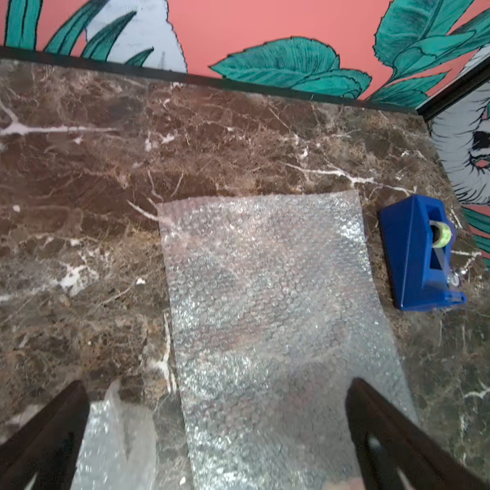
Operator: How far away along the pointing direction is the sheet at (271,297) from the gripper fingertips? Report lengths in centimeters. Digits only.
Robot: 20.9
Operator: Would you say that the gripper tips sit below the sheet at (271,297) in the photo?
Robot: yes
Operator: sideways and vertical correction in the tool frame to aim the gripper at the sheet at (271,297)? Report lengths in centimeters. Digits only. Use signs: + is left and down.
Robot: (-6.8, 12.5)
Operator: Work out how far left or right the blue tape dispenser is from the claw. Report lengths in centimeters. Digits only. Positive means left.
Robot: -28.5
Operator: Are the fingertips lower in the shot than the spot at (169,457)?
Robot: no
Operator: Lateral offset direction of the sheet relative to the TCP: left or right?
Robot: right
